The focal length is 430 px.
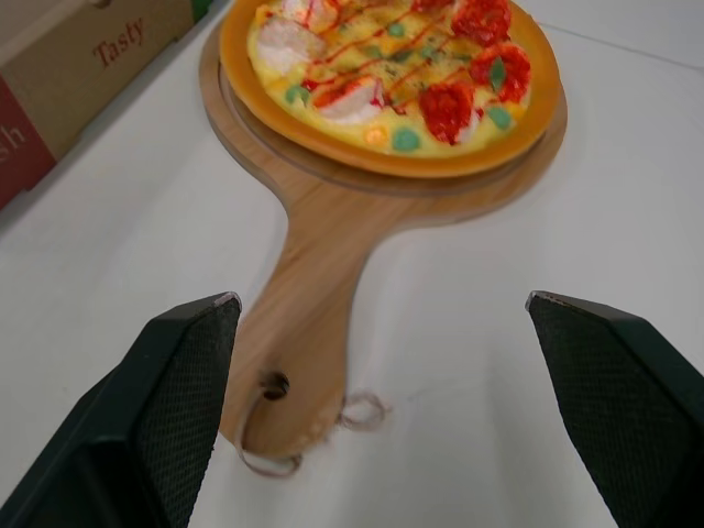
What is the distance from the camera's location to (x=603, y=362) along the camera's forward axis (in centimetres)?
7.5

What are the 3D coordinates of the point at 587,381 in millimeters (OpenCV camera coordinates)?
(44, 21, 80)

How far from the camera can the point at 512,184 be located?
0.198 meters

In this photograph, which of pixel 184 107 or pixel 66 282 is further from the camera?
pixel 184 107

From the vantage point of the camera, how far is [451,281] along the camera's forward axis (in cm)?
17.8

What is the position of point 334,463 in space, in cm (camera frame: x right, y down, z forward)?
(-0.6, 6.3, 13.9)

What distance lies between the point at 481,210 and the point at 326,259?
74 mm

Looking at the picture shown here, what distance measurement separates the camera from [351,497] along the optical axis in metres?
0.134

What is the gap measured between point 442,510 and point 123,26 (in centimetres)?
24.3

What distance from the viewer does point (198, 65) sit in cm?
23.4

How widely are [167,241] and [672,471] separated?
17.2cm

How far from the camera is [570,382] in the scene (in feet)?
0.285

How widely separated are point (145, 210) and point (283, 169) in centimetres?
6.1

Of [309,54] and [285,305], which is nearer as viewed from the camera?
[285,305]

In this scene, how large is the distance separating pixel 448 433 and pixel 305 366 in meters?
0.053

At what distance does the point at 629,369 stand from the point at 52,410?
0.533 feet

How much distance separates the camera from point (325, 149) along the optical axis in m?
0.176

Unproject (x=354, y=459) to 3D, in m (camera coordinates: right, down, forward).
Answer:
(0.000, 0.062, 0.140)

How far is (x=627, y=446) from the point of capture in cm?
6.9

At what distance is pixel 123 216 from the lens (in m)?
0.180

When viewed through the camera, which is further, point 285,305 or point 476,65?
point 476,65
